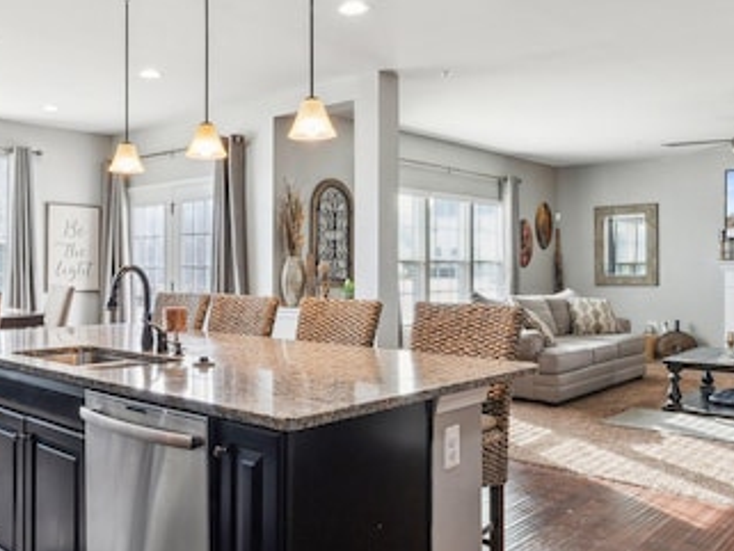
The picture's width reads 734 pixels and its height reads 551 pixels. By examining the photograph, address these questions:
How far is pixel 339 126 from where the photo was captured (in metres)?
6.73

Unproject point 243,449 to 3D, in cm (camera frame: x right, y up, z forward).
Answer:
(-30, -42, 175)

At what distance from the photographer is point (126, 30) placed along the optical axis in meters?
4.16

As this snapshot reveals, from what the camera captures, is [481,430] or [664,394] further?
[664,394]

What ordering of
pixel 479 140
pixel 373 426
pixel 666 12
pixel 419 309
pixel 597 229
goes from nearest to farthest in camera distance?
pixel 373 426 → pixel 419 309 → pixel 666 12 → pixel 479 140 → pixel 597 229

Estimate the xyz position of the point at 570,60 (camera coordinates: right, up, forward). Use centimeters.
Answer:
(133, 145, 522)

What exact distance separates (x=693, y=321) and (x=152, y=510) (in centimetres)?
904

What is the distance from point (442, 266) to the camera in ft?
28.0

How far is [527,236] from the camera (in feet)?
32.3

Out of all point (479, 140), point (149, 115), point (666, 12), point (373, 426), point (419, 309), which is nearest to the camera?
point (373, 426)

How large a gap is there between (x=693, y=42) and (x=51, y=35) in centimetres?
392

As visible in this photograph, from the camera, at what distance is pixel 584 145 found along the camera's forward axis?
8824 mm

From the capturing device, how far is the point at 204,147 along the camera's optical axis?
3.49 m

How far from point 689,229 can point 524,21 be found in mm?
6219

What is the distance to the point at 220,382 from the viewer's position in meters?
2.11

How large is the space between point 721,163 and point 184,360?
27.8ft

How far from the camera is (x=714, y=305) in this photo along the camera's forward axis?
9614 millimetres

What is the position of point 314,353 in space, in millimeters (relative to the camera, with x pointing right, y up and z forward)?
(-218, -309, 2921)

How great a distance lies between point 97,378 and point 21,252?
4.97 m

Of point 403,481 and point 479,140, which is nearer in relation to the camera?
point 403,481

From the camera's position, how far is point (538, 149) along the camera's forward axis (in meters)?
9.12

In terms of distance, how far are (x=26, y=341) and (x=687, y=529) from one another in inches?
122

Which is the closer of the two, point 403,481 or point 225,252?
point 403,481
